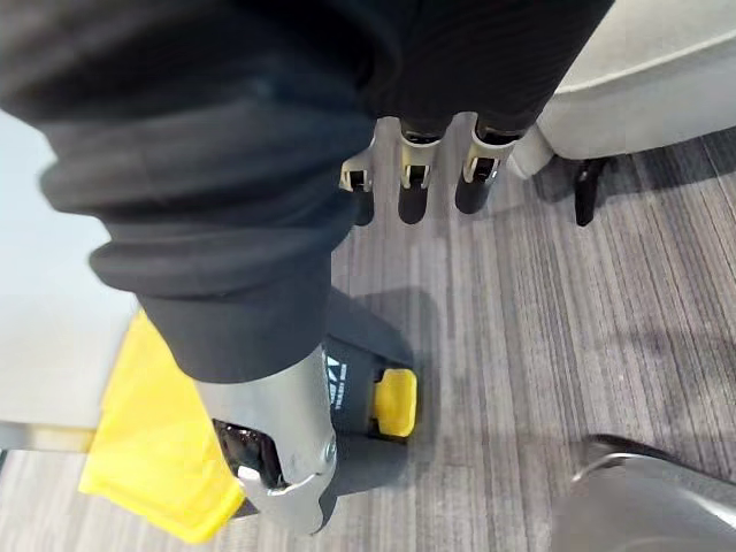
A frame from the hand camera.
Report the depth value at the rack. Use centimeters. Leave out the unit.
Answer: Rack not visible.
Is the yellow pedal nearer than 50 cm to the camera or not?
Answer: No.
